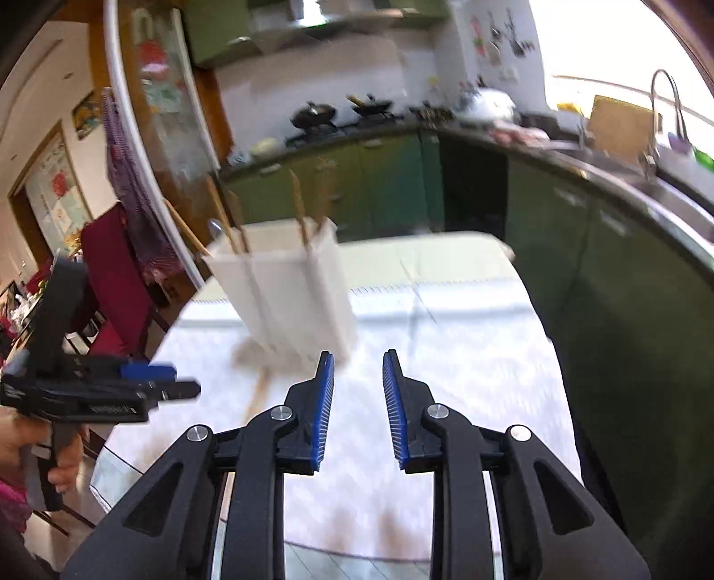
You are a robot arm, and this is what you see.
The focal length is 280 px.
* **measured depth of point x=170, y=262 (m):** 1.1
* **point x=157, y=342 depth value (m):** 1.6
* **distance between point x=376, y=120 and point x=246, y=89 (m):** 1.0
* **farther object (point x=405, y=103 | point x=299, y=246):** point x=405, y=103
